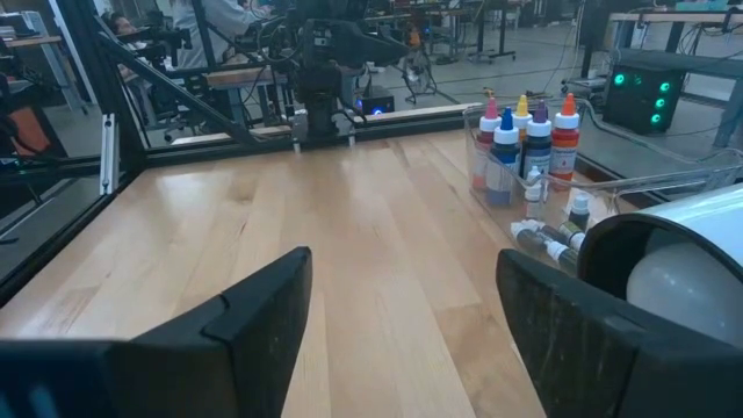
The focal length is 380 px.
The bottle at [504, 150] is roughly 1.3 inches across.
